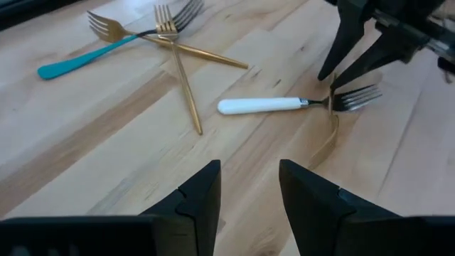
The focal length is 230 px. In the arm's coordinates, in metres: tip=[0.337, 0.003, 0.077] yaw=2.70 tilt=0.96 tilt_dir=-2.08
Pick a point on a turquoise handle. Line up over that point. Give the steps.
Turquoise handle: at (52, 70)
Going straight down, the gripper lands at: (232, 217)
Gap right in the picture ≈ -0.198 m
Gap up in the picture ≈ 0.151 m
Picture right, in the arm's axes = (cos(yaw), sin(yaw)) = (cos(2.70), sin(2.70)) = (-0.904, 0.427)
Picture up, in the arm's axes = (-sin(yaw), cos(yaw)) = (-0.427, -0.904)
Move = gap right * picture right + gap up * picture up = -0.198 * (-0.904, 0.427) + 0.151 * (-0.427, -0.904) = (0.115, -0.221) m
Goal = tip + move = (0.337, 0.003) + (0.115, -0.221) = (0.452, -0.218) m
Distance to move = sqrt(0.115^2 + (-0.221)^2) = 0.249 m
Already lined up (within 0.02 m)? 0.249 >= 0.02, so no
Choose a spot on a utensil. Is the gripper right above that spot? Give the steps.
Utensil: at (166, 29)
Going straight down, the gripper lands at: (232, 217)
Gap right in the picture ≈ -0.084 m
Gap up in the picture ≈ 0.228 m
Picture right, in the arm's axes = (cos(yaw), sin(yaw)) = (cos(2.70), sin(2.70)) = (-0.904, 0.427)
Picture up, in the arm's axes = (-sin(yaw), cos(yaw)) = (-0.427, -0.904)
Move = gap right * picture right + gap up * picture up = -0.084 * (-0.904, 0.427) + 0.228 * (-0.427, -0.904) = (-0.021, -0.242) m
Goal = tip + move = (0.337, 0.003) + (-0.021, -0.242) = (0.316, -0.239) m
Distance to move = sqrt((-0.021)^2 + (-0.242)^2) = 0.243 m
Lined up (within 0.02 m)? 0.243 >= 0.02, so no
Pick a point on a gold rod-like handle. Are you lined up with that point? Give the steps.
Gold rod-like handle: at (183, 79)
Going straight down, the gripper lands at: (232, 217)
Gap right in the picture ≈ -0.054 m
Gap up in the picture ≈ 0.147 m
Picture right, in the arm's axes = (cos(yaw), sin(yaw)) = (cos(2.70), sin(2.70)) = (-0.904, 0.427)
Picture up, in the arm's axes = (-sin(yaw), cos(yaw)) = (-0.427, -0.904)
Move = gap right * picture right + gap up * picture up = -0.054 * (-0.904, 0.427) + 0.147 * (-0.427, -0.904) = (-0.014, -0.156) m
Goal = tip + move = (0.337, 0.003) + (-0.014, -0.156) = (0.323, -0.153) m
Distance to move = sqrt((-0.014)^2 + (-0.156)^2) = 0.157 m
Lined up (within 0.02 m)? 0.157 >= 0.02, so no
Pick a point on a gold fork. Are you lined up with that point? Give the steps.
Gold fork: at (108, 29)
Going straight down, the gripper lands at: (232, 217)
Gap right in the picture ≈ -0.154 m
Gap up in the picture ≈ 0.217 m
Picture right, in the arm's axes = (cos(yaw), sin(yaw)) = (cos(2.70), sin(2.70)) = (-0.904, 0.427)
Picture up, in the arm's axes = (-sin(yaw), cos(yaw)) = (-0.427, -0.904)
Move = gap right * picture right + gap up * picture up = -0.154 * (-0.904, 0.427) + 0.217 * (-0.427, -0.904) = (0.047, -0.262) m
Goal = tip + move = (0.337, 0.003) + (0.047, -0.262) = (0.384, -0.259) m
Distance to move = sqrt(0.047^2 + (-0.262)^2) = 0.266 m
Lined up (within 0.02 m)? 0.266 >= 0.02, so no
